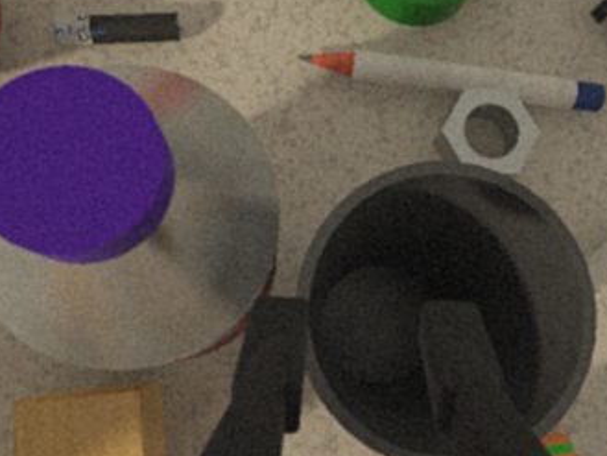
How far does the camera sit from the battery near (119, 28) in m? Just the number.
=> 0.268
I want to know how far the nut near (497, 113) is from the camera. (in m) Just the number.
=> 0.270
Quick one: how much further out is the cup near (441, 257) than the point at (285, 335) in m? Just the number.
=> 0.105
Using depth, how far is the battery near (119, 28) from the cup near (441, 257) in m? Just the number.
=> 0.143
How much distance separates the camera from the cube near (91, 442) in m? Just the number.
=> 0.219
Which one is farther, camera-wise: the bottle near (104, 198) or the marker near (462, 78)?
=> marker
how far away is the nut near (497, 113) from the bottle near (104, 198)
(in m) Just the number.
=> 0.192
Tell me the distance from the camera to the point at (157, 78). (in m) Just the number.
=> 0.158
